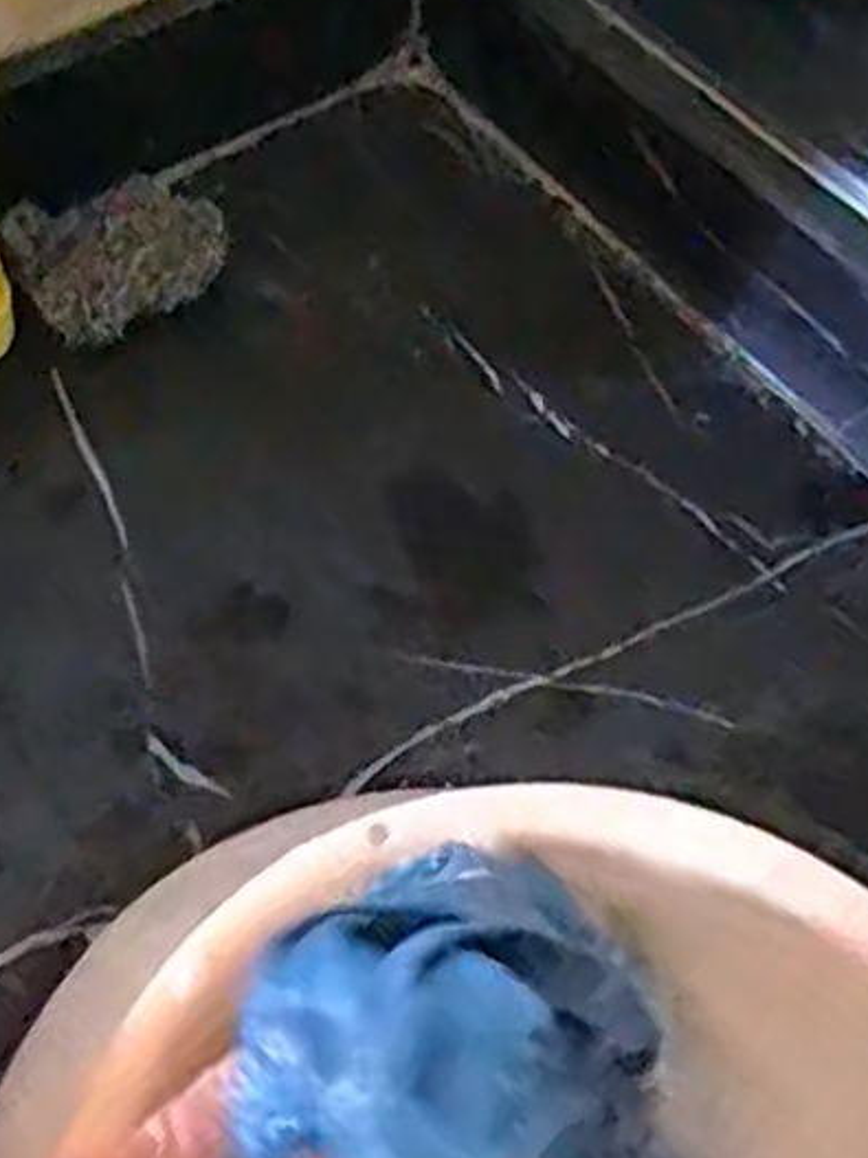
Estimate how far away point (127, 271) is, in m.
0.570
